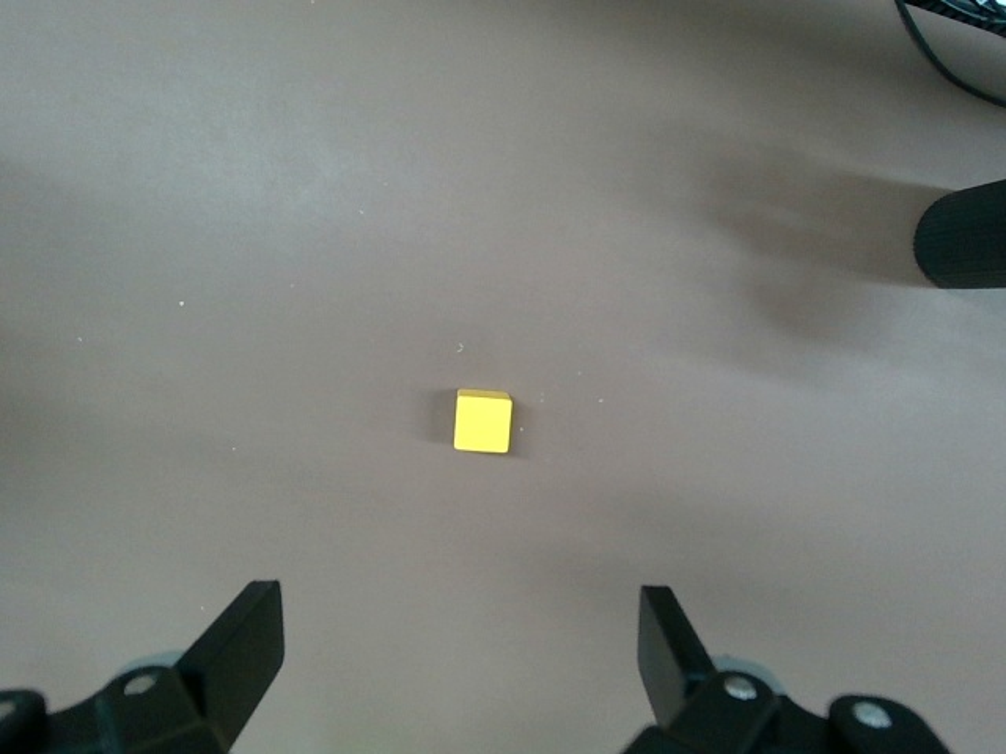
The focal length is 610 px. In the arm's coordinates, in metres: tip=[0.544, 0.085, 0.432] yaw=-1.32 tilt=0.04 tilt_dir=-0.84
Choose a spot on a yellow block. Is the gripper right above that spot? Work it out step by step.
Yellow block: at (483, 415)
Spot straight below the gripper: (476, 404)
Gap right in the image ≈ 0.006 m
Gap up in the image ≈ -0.011 m
Image right, in the arm's axes = (cos(yaw), sin(yaw)) = (cos(-1.32), sin(-1.32)) = (0.248, -0.969)
Image up, in the arm's axes = (-sin(yaw), cos(yaw)) = (0.969, 0.248)
Move = gap right * image right + gap up * image up = 0.006 * (0.248, -0.969) + (-0.011) * (0.969, 0.248) = (-0.009, -0.009) m
Target = tip + move = (0.544, 0.085) + (-0.009, -0.009) = (0.535, 0.076) m
Distance to move = sqrt((-0.009)^2 + (-0.009)^2) = 0.013 m
Lined up (within 0.02 m)? 0.013 < 0.02, so yes
